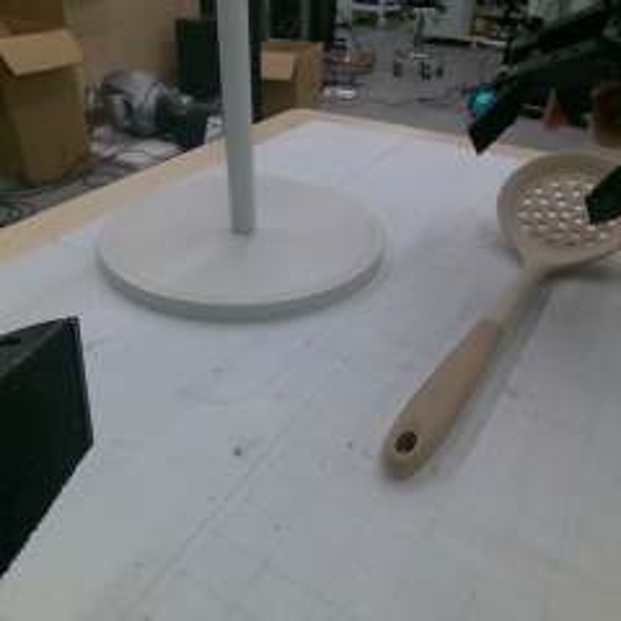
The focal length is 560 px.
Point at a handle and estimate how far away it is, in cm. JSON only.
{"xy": [423, 425], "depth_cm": 25.7}
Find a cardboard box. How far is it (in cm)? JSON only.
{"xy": [3, 55], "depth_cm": 183.7}
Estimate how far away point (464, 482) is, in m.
0.249
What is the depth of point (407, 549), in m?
0.221
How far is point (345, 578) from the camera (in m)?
0.210
